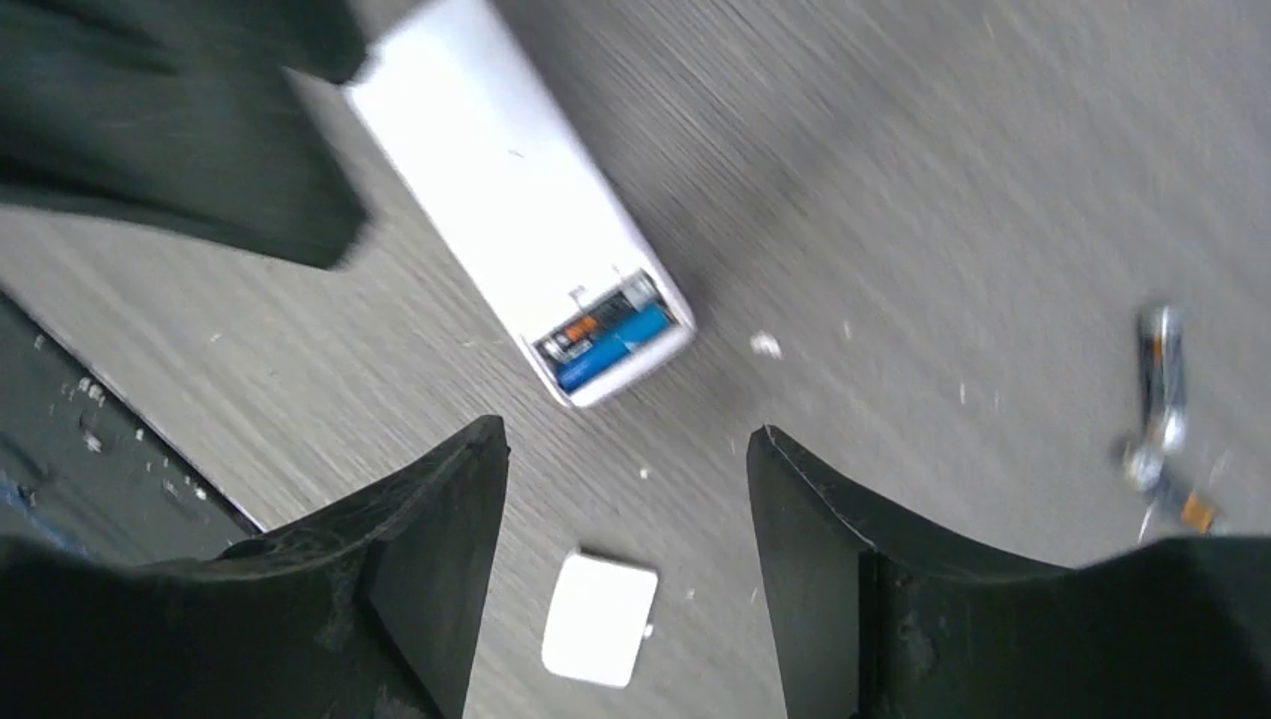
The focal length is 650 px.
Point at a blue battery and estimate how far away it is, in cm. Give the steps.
Position in the image: (642, 328)
Edges: (558, 382), (664, 313)
Size in the image = sqrt((664 - 558)**2 + (382 - 313)**2) = 126 px
Actual size ~ 4.3 cm
Distance from the camera = focal length * actual size / size in the image = 650 * 4.3 / 126 = 22.2 cm
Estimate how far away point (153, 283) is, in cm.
24.2
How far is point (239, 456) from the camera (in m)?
0.250
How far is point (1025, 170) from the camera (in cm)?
20.5
